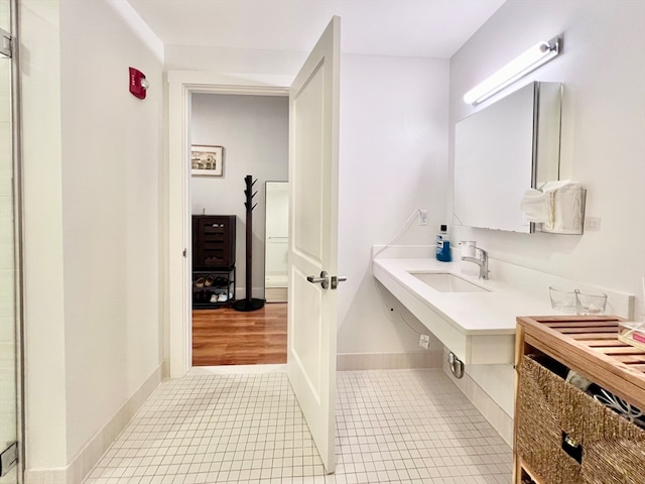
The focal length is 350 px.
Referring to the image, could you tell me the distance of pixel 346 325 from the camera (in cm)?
248

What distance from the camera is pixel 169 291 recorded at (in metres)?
2.33

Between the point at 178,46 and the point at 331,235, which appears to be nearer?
the point at 331,235

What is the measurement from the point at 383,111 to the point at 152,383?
2.35 metres

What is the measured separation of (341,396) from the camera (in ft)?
7.08

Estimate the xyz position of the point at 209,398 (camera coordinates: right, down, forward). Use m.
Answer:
(-0.70, 0.96, 2.12)

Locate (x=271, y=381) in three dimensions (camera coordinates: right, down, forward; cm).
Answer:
(-35, 95, 236)

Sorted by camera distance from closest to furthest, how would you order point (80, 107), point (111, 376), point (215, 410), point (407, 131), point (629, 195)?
point (629, 195)
point (80, 107)
point (111, 376)
point (215, 410)
point (407, 131)

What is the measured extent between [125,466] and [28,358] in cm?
64

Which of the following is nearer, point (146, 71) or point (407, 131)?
point (146, 71)

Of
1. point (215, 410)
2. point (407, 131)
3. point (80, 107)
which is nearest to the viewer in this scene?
point (80, 107)

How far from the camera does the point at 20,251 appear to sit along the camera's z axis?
4.31ft

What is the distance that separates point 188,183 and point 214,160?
2139mm

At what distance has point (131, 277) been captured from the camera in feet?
6.20

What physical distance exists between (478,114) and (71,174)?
201 centimetres

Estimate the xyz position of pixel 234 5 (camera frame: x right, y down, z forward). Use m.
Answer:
(-0.47, -1.26, 1.84)

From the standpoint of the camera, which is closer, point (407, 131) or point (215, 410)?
point (215, 410)

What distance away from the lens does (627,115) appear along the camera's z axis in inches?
45.8

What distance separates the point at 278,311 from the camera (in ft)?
13.4

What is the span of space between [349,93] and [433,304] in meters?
1.64

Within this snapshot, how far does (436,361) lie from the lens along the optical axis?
8.31 ft

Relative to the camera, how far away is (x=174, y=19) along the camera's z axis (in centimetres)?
197

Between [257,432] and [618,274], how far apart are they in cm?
172
